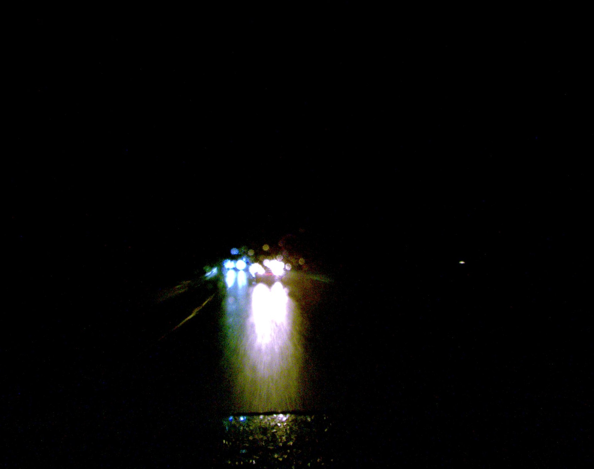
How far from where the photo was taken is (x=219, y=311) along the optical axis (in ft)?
30.9

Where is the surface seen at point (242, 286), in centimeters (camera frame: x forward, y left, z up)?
(1715, 314, -299)

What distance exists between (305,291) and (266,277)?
637 centimetres

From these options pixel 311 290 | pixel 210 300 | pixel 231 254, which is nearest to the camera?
pixel 210 300

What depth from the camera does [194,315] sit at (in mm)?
8723

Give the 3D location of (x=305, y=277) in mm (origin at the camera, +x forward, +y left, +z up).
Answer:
(21706, -613, -3075)

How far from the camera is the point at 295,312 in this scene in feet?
29.4

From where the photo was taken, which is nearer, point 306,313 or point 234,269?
point 306,313

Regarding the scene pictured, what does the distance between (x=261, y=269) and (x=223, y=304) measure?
349 inches

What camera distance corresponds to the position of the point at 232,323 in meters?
7.58

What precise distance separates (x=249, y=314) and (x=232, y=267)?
30245 millimetres

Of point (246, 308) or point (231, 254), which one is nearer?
point (246, 308)

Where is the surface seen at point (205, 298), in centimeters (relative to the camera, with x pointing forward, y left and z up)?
(1214, 381, -263)

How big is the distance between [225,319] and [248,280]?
13497mm

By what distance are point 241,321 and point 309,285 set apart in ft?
27.0

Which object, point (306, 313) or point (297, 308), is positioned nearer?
point (306, 313)

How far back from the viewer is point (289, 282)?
17751 millimetres

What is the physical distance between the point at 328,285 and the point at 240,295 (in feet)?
16.1

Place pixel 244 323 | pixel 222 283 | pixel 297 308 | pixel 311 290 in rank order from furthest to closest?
1. pixel 222 283
2. pixel 311 290
3. pixel 297 308
4. pixel 244 323

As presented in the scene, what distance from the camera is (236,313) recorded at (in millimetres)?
9009

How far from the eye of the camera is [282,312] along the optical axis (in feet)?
29.5

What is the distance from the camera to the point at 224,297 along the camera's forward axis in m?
12.8

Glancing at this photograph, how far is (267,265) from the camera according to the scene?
21718mm
